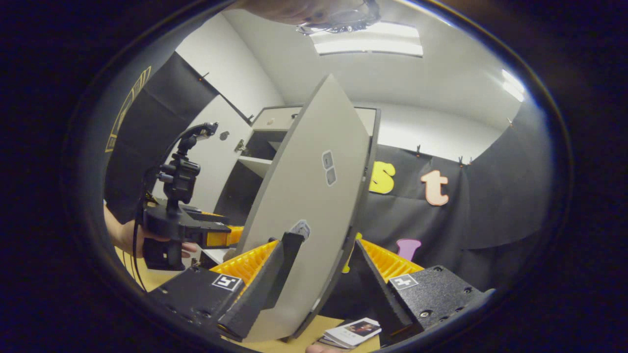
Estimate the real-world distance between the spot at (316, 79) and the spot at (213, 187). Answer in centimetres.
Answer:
177.0 centimetres.
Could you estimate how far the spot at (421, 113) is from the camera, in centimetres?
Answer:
122.5 centimetres.
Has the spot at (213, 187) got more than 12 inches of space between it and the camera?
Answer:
Yep.
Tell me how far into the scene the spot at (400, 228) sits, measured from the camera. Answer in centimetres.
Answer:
66.8 centimetres.
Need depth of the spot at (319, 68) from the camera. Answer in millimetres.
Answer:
1329 millimetres.
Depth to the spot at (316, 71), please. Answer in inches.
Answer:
54.1 inches.
